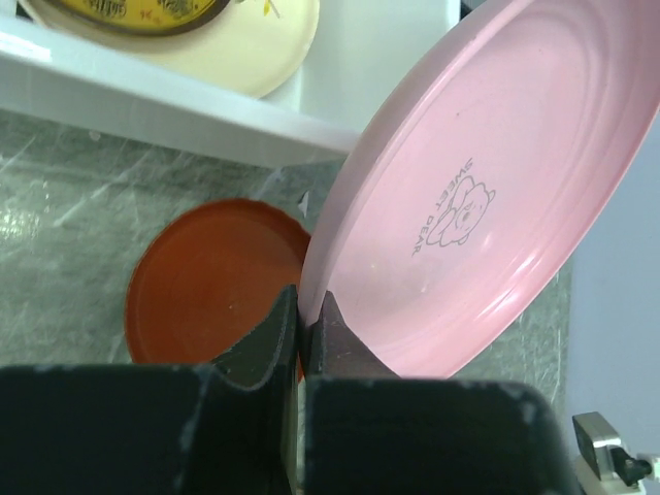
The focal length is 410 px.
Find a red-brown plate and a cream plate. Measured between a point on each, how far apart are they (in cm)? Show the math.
Red-brown plate: pixel (207, 279), depth ≈ 32.0 cm
Cream plate: pixel (249, 53), depth ≈ 29.4 cm
Gap in the image plane ≈ 17.2 cm
Depth gap = 32.0 − 29.4 = 2.6 cm
Straight-line distance = √(gap in the image plane² + depth gap²) = √(17.2² + 2.6²) = 17.4 cm
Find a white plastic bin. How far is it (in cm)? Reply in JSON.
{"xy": [156, 103], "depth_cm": 14.8}
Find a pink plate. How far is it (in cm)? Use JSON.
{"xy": [485, 197], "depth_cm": 18.2}
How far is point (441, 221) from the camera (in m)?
0.171
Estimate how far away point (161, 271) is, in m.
0.297
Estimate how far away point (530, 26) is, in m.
0.128
